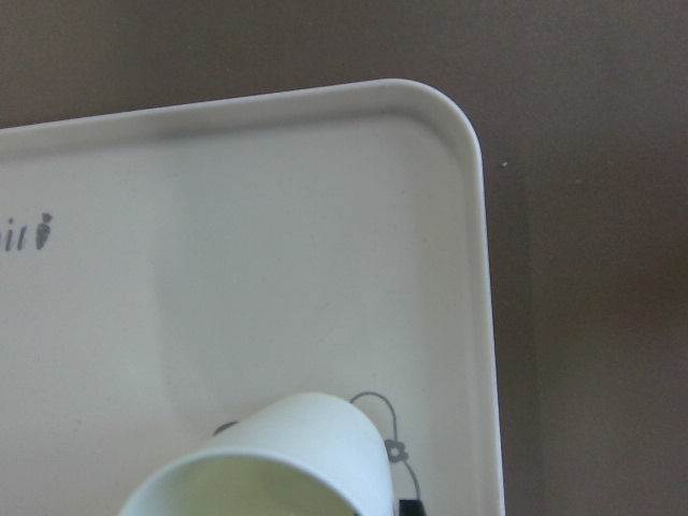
Question: Is the spot at (x=198, y=199) or is the spot at (x=596, y=68) the farther one from the camera?
(A) the spot at (x=596, y=68)
(B) the spot at (x=198, y=199)
Answer: B

Question: depth from camera for the spot at (x=120, y=189)
(A) 3 cm
(B) 6 cm
(C) 11 cm
(D) 22 cm
Answer: D

Question: Find the distance between the spot at (x=536, y=495) and the camera.
(A) 10 cm
(B) 19 cm
(C) 5 cm
Answer: B

Question: the spot at (x=356, y=101) further than 10 cm from cam
(A) No
(B) Yes
Answer: B

Question: The spot at (x=592, y=76) — depth?
(A) 46 cm
(B) 29 cm
(C) 19 cm
Answer: C

Question: Need depth of the spot at (x=115, y=90) from the camera.
(A) 22 cm
(B) 41 cm
(C) 75 cm
Answer: A

